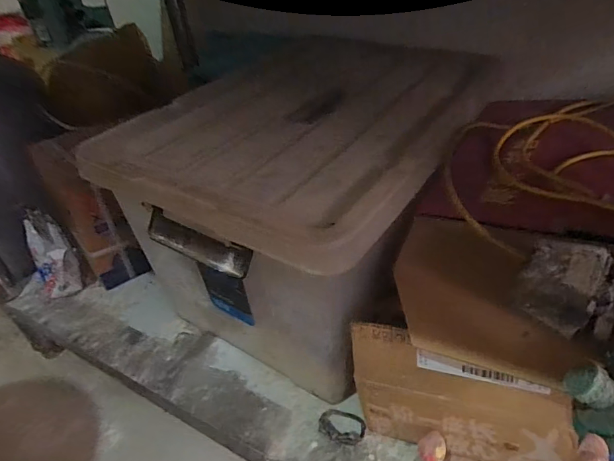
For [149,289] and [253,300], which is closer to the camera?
[253,300]

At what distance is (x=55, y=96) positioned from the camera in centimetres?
102.8

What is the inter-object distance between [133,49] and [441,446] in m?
1.26

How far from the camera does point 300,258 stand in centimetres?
39.6

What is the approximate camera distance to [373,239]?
1.326 feet

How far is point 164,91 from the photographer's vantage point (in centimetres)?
132.6

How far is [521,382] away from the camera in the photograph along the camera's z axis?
400mm

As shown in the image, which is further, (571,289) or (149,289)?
(149,289)

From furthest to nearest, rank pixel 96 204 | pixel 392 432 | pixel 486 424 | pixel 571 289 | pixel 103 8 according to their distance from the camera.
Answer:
1. pixel 103 8
2. pixel 96 204
3. pixel 392 432
4. pixel 486 424
5. pixel 571 289

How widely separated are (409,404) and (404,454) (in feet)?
0.29

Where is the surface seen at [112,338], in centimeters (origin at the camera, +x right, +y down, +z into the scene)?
(-35.1, 19.4, 77.6)

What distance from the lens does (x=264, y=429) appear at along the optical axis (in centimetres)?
58.3

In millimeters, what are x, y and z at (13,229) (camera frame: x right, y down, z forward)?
(-653, -2, 969)

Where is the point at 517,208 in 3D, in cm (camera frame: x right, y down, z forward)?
(25.2, -2.6, 48.8)

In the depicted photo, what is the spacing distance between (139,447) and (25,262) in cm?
53.3

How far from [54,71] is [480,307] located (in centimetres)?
109.1

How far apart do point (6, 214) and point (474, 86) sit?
97.6cm

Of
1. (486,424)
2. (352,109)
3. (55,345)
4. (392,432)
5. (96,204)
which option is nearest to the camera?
(486,424)

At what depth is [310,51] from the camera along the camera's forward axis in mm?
810

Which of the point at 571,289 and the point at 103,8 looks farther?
the point at 103,8

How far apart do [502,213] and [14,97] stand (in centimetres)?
99.5

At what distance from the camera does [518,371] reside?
0.40 m

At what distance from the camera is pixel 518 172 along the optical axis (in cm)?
55.7
